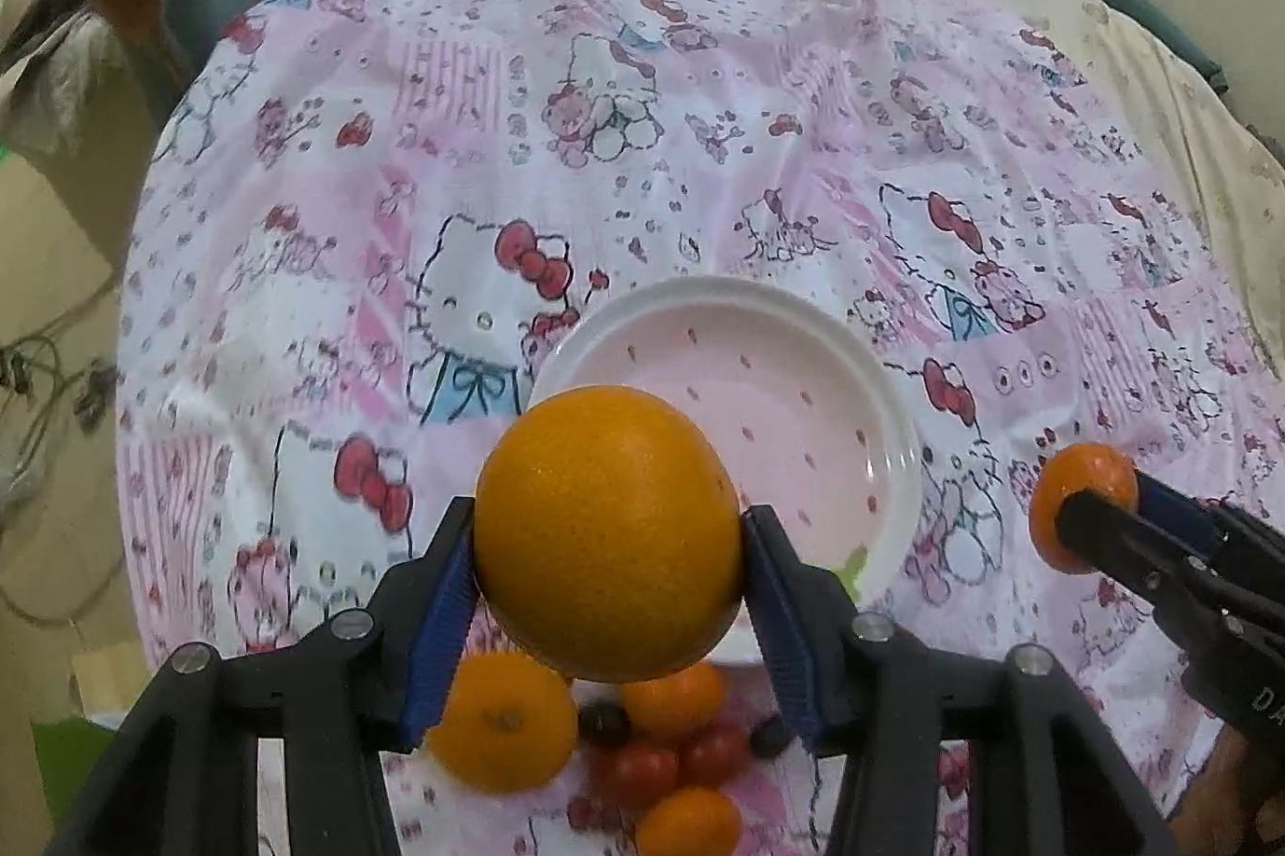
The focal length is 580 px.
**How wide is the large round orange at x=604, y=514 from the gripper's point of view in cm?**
5.0

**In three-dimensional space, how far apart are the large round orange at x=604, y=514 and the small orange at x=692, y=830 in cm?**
17.8

